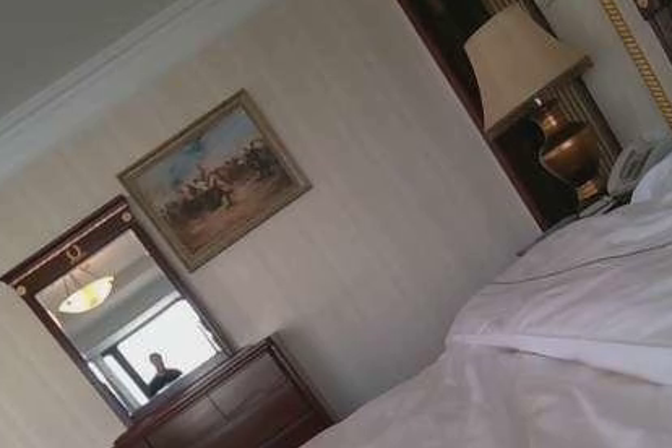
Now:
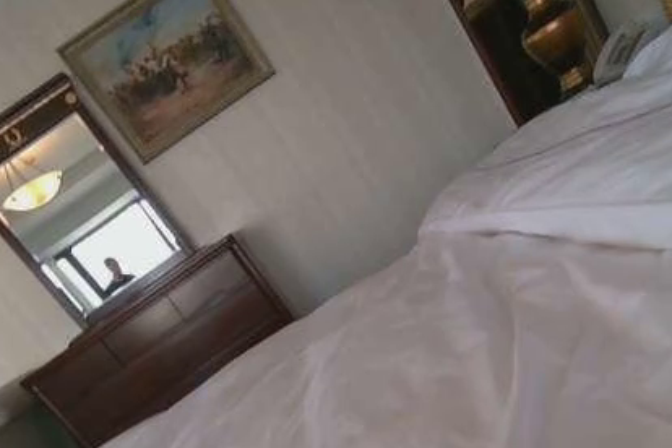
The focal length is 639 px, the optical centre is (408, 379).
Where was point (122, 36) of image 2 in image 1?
[175, 161]
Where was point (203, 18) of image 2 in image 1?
[248, 143]
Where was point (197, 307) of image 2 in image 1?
[236, 406]
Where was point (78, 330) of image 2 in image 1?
[123, 428]
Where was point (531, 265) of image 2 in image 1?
[546, 390]
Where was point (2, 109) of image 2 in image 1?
[66, 229]
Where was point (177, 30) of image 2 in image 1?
[224, 153]
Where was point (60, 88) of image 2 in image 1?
[118, 208]
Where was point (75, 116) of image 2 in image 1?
[130, 232]
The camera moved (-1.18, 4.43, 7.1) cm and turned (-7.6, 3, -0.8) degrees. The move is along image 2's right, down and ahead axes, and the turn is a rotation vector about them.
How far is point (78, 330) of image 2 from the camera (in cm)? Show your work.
Same point in image 1: (123, 428)
Lens distortion: small
Corrected for the turn = (123, 428) rotated by (7.6, -3, 0.8) degrees = (82, 339)
Shift in y = 339 - 330 = 9 px, too small to triangulate
Estimated depth ≈ 324.5 cm
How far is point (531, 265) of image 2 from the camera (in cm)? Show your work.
Same point in image 1: (546, 390)
Lens distortion: small
Corrected for the turn = (546, 390) rotated by (7.6, -3, 0.8) degrees = (512, 307)
Shift in y = 307 - 265 = 42 px
Pixels from centre = 307 - 379 = -72 px
Depth = (focal length × move down - pixels from centre × move ahead) / shift = (639 × 4.43 - (-72) × 7.1) / 42 = (2830.77 - (-511.2)) / 42 = 3341.97 / 42 = 79.6 cm
